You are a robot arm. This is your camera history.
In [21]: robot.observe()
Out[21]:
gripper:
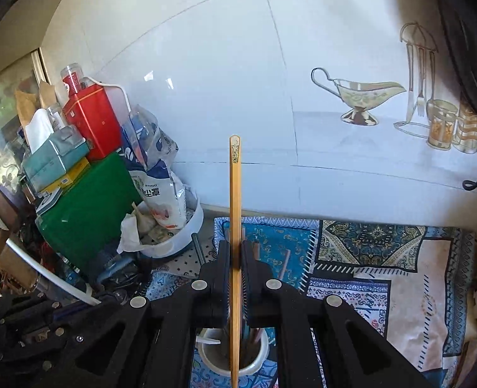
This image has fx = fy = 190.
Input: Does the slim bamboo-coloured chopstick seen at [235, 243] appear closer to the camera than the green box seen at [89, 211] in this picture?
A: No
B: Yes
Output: B
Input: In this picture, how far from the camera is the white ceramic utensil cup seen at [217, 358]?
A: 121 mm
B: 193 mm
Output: B
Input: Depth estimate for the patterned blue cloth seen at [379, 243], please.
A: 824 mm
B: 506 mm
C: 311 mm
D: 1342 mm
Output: C
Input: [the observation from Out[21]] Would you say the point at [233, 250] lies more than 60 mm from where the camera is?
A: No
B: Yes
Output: B
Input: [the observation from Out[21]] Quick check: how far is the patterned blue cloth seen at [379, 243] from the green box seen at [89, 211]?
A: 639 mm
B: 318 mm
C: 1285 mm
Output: A
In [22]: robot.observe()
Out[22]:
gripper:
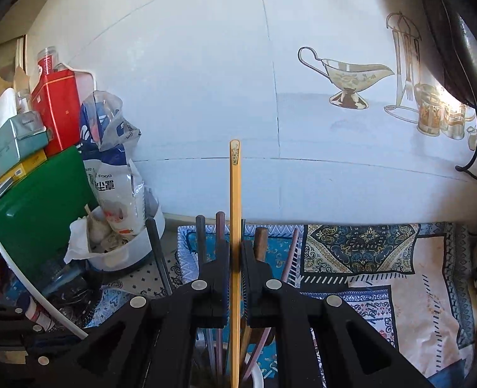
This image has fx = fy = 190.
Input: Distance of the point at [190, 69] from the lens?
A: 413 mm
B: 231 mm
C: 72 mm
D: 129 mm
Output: B
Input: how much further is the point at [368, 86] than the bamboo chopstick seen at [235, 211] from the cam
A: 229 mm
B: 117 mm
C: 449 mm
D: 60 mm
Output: D
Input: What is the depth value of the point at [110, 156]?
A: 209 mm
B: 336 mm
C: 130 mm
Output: A
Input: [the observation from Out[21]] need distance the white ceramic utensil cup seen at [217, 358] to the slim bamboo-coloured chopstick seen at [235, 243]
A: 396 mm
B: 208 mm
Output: B
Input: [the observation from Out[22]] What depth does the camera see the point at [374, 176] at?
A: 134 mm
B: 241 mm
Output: B
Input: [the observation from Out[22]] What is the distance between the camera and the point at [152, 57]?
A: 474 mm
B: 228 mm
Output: B
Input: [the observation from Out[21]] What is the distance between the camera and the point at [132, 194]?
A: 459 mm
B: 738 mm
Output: A
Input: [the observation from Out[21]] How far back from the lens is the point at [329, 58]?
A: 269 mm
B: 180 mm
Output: B
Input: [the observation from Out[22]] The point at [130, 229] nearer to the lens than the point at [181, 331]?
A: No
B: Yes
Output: A
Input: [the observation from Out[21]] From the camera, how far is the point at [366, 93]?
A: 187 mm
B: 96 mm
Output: A
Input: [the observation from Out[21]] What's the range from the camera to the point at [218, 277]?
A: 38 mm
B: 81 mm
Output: B
